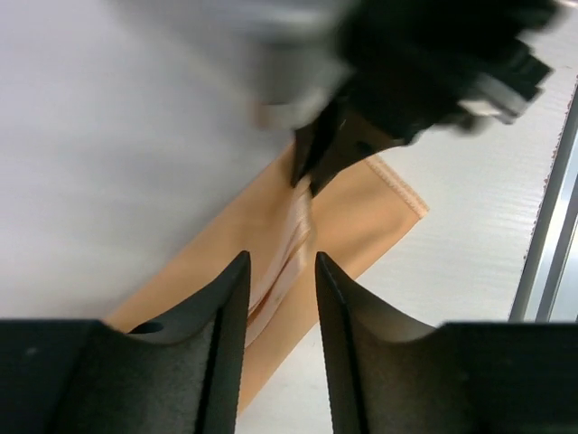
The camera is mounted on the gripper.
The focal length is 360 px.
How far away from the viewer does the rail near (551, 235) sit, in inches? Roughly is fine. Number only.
9
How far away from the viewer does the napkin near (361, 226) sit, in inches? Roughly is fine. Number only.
8
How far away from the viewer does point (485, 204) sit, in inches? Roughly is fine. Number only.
9
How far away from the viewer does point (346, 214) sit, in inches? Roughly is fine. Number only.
8
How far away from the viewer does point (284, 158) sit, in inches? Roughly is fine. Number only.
8
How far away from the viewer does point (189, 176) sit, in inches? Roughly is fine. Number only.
8
